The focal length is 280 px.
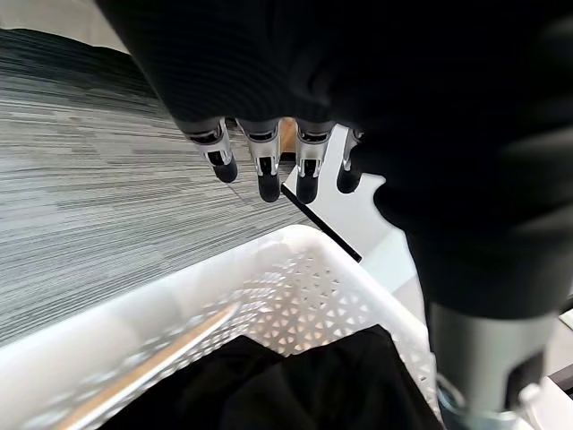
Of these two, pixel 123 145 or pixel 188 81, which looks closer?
pixel 188 81

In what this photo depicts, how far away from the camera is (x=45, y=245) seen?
0.569m

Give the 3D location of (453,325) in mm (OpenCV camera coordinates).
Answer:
(39, 23, 67)

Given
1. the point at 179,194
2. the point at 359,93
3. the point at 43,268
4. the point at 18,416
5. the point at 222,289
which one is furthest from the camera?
the point at 179,194

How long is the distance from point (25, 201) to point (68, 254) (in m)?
0.163

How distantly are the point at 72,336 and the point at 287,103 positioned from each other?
16.3 cm

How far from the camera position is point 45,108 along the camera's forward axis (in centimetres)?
79.4

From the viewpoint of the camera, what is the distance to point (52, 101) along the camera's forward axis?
823 millimetres

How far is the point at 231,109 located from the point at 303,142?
2.56 inches

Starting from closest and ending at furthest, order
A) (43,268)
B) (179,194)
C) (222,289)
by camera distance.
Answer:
(222,289), (43,268), (179,194)

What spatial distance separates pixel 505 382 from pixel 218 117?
108mm

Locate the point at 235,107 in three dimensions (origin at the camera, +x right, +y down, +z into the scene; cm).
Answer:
(-1.6, -3.5, 7.8)

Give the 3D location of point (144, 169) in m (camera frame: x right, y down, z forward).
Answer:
(-0.449, -0.188, 0.853)

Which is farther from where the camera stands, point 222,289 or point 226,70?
point 222,289

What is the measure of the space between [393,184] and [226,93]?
0.049m

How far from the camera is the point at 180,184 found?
90.0 centimetres

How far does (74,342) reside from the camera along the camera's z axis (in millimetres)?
147

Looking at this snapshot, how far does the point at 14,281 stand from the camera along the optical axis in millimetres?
499

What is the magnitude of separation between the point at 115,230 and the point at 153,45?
0.728 m

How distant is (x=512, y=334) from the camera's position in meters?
0.060

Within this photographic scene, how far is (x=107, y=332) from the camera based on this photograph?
0.515 ft

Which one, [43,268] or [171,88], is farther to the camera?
[43,268]

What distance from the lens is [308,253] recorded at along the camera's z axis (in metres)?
0.229
